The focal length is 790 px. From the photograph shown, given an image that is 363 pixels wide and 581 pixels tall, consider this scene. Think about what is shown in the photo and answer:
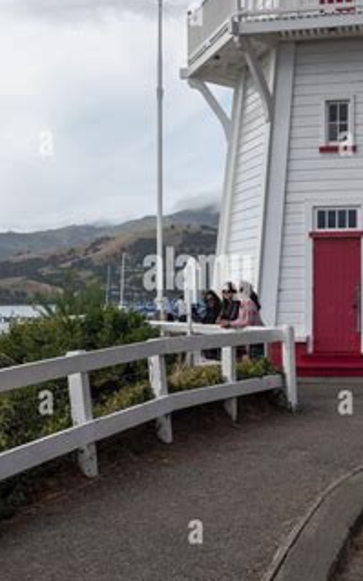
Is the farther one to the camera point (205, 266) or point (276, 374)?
point (205, 266)

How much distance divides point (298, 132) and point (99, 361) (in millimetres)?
11374

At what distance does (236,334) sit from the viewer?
1153cm

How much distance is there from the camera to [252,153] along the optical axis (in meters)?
19.5

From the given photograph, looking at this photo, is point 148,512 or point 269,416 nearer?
point 148,512

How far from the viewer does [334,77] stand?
1824 centimetres

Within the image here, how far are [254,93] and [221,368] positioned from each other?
1012 cm

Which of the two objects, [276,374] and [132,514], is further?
[276,374]

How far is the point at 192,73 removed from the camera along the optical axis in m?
20.5

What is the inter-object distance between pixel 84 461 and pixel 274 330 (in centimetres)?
579

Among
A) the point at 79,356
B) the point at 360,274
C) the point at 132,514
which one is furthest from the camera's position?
the point at 360,274

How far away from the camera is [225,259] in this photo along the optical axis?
782 inches

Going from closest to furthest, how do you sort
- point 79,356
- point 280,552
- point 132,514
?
point 280,552
point 132,514
point 79,356

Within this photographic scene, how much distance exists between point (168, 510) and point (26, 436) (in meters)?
2.51

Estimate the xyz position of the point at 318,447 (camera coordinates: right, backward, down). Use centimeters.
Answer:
(166, -953, 190)

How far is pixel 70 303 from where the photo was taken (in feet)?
42.4

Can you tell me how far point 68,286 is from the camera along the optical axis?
13200 mm

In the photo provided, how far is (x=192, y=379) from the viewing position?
38.1 ft

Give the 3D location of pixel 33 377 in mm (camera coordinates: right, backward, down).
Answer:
(-1314, -7077, 783)

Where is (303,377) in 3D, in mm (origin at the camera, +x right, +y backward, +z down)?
(2694, -17389, 1935)

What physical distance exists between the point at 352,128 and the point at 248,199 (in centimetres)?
296

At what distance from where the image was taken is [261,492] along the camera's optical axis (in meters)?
7.31

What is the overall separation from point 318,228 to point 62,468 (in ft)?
36.6
